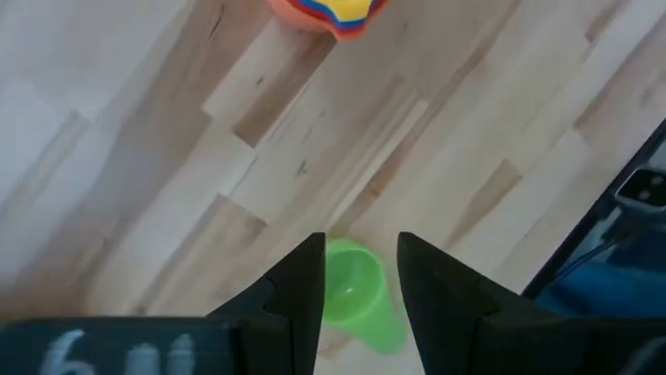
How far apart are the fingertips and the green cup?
17.6 centimetres
